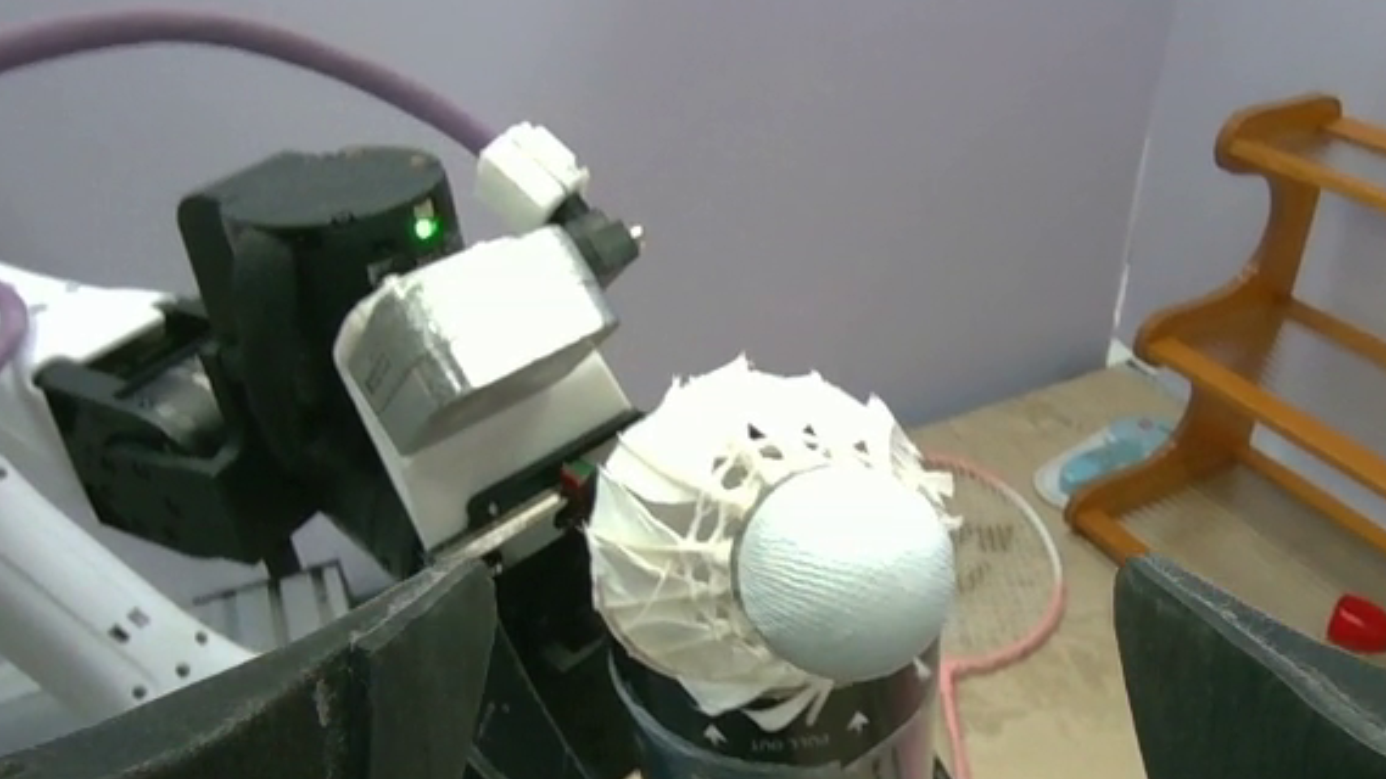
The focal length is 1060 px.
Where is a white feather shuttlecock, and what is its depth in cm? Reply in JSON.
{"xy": [768, 529], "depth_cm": 12.8}
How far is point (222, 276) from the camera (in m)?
0.28
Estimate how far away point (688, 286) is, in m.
0.80
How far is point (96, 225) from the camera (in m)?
0.60
